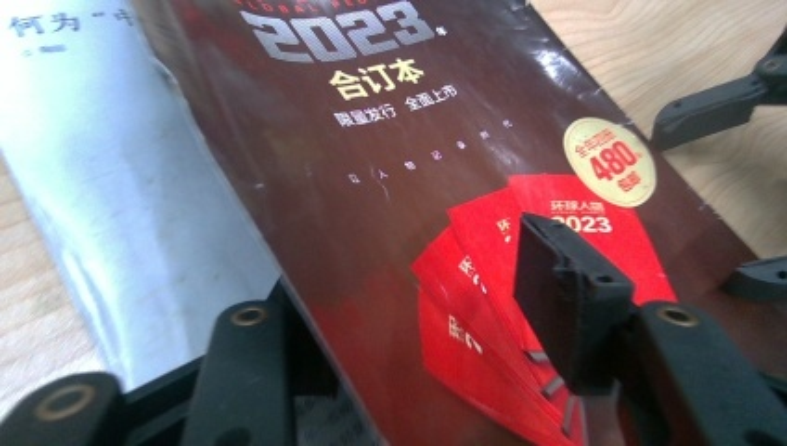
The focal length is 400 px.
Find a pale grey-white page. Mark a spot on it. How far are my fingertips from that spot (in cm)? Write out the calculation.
Where the fingertips would meet: at (428, 250), depth: about 11.4 cm
Pale grey-white page: at (112, 203), depth: about 11.2 cm
Forward = object depth - fingertip depth = 11.2 - 11.4 = -0.2 cm
Right of the fingertips: about -8.8 cm
Down from the fingertips: about -1.3 cm
Straight-line distance = sqrt(forward^2 + right^2 + down^2) = sqrt((-0.2)^2 + (-8.8)^2 + (-1.3)^2) = 8.9 cm
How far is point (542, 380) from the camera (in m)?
0.097
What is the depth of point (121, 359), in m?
0.097
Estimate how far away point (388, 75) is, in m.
0.156
